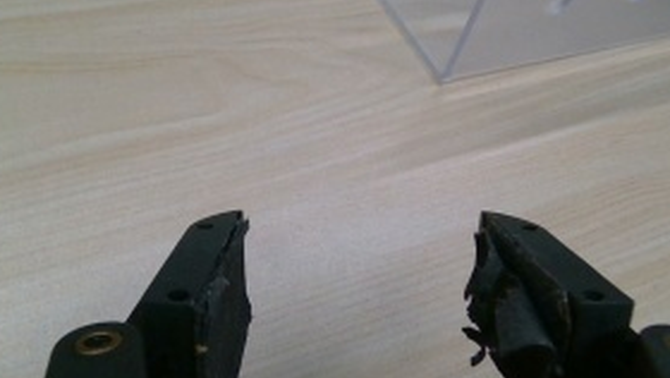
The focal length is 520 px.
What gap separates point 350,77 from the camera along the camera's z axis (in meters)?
0.206

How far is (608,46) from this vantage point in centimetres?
24.0

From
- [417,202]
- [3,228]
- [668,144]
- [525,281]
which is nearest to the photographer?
[525,281]

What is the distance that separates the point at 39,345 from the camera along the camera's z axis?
13.2cm

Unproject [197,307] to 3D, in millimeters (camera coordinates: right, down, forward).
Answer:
(-20, 17, 72)

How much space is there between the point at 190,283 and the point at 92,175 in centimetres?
10.4

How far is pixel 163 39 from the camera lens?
20.1 cm

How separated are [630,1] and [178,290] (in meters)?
0.217

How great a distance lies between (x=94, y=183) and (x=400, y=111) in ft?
0.365

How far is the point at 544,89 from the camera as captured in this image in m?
0.221

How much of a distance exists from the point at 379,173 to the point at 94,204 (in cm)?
9.3

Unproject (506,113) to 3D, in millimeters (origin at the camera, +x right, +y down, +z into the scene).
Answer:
(67, -29, 209)

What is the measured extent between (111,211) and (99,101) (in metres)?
0.046

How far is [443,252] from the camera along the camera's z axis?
0.550 feet

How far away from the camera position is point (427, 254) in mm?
166

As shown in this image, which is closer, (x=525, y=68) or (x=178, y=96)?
(x=178, y=96)

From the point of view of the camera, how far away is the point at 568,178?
0.641 ft

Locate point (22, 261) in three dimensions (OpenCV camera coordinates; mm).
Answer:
(-89, 21, 143)

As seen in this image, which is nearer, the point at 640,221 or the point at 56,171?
the point at 56,171

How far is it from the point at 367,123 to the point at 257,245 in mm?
65

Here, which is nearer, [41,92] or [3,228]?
[3,228]

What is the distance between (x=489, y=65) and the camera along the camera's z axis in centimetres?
21.5

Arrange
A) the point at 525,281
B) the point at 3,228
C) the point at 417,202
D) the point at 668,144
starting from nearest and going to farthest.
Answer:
the point at 525,281 → the point at 3,228 → the point at 417,202 → the point at 668,144
